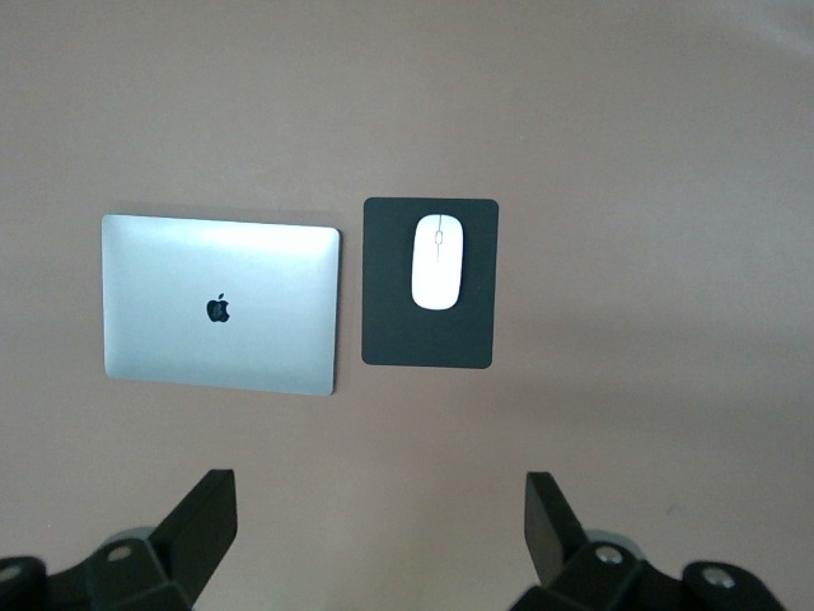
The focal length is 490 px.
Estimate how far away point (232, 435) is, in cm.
65.3
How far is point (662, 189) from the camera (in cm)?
58.3
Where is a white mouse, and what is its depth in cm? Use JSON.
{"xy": [436, 264], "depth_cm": 60.0}
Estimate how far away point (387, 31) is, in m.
0.58
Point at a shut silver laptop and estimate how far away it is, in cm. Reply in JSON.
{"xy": [219, 307], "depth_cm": 62.7}
